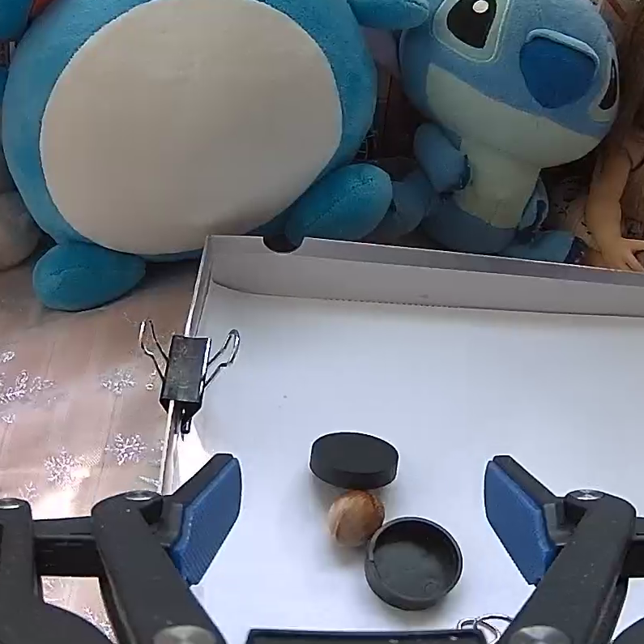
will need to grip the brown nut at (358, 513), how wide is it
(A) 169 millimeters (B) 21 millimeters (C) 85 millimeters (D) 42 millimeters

B

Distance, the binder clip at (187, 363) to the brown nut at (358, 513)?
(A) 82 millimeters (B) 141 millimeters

A

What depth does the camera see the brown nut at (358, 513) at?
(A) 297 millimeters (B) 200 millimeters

B

